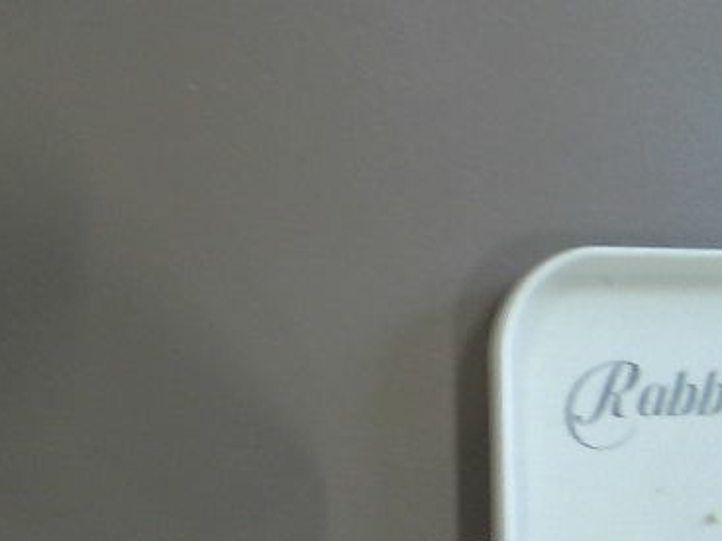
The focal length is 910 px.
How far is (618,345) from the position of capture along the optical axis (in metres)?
0.292

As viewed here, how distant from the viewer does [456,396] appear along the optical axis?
0.273m

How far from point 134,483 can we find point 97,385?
28 millimetres

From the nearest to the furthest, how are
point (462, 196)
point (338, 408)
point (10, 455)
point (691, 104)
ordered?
point (10, 455) < point (338, 408) < point (462, 196) < point (691, 104)

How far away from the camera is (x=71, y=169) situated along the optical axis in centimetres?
24.5

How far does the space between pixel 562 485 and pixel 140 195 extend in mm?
151

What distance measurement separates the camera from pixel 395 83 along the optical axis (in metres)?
0.280

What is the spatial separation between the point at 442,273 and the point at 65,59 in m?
0.125

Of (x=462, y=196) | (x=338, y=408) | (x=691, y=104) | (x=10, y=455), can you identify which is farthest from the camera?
(x=691, y=104)

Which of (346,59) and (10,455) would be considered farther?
(346,59)

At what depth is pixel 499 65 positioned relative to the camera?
0.292m

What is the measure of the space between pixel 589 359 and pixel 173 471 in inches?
5.15

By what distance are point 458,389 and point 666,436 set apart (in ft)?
0.230

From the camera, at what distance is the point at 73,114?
247mm

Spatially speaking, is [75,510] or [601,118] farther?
[601,118]

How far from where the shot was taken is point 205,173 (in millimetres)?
257

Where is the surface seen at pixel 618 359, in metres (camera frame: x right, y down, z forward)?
(0.079, 0.028, 0.291)

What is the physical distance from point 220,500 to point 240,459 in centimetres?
1.2

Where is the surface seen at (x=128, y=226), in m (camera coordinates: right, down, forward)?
(-0.064, -0.012, 0.249)

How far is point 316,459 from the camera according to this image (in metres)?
0.258

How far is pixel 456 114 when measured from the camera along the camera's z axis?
0.285 m

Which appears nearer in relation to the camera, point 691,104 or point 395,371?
point 395,371

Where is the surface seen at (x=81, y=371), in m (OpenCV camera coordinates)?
(-0.075, 0.027, 0.240)
